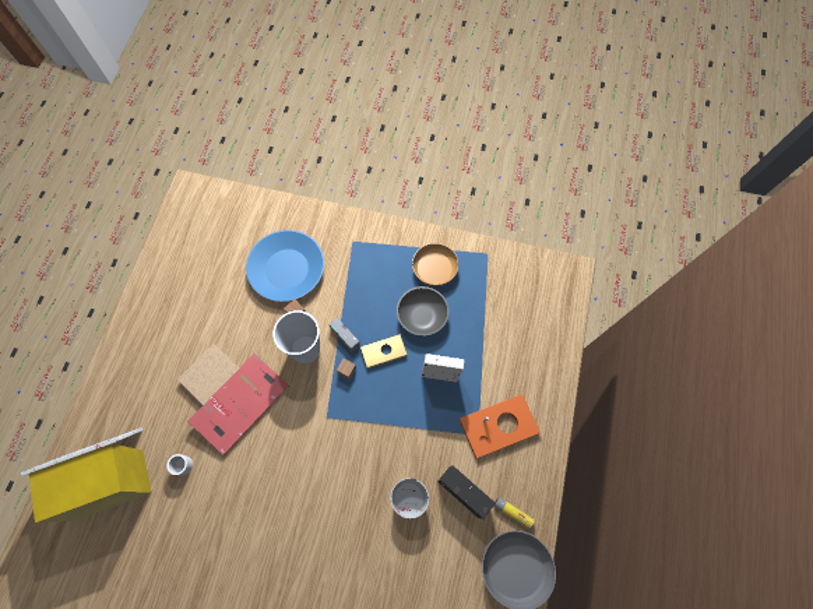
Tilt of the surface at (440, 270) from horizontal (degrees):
0
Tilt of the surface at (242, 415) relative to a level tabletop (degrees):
12
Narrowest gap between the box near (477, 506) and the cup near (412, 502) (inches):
1
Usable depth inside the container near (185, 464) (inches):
1
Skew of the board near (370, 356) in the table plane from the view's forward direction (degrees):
67
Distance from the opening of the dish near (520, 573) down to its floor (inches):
1
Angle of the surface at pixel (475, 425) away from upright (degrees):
89
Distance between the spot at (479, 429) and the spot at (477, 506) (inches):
5
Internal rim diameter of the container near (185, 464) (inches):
1
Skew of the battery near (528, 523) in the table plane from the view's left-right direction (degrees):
32
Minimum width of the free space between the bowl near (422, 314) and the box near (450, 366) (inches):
2
